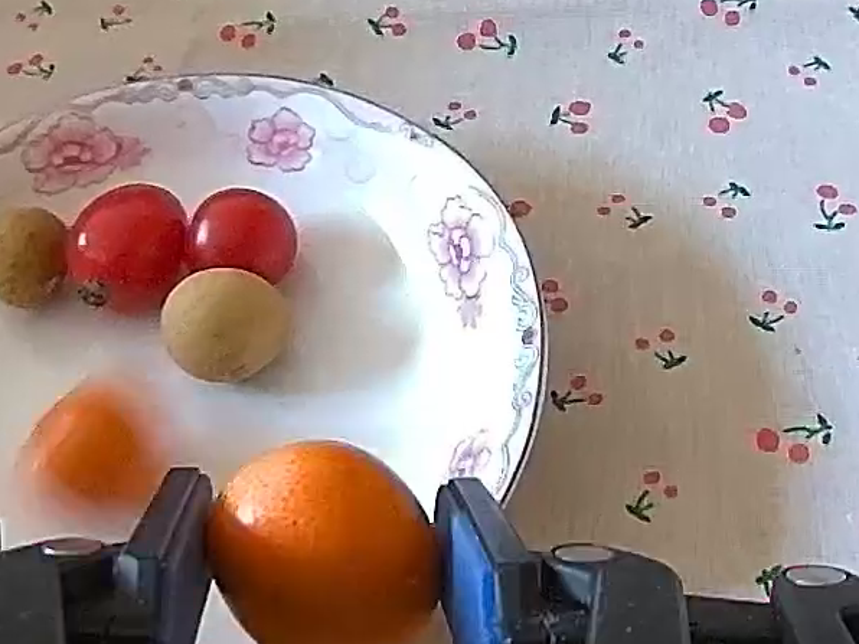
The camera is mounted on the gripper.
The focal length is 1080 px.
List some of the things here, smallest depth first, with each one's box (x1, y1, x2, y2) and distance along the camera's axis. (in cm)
1. round brown fruit: [160, 268, 291, 383]; 25.4 cm
2. red tomato: [187, 189, 298, 284]; 27.0 cm
3. red tomato: [66, 183, 189, 313]; 27.3 cm

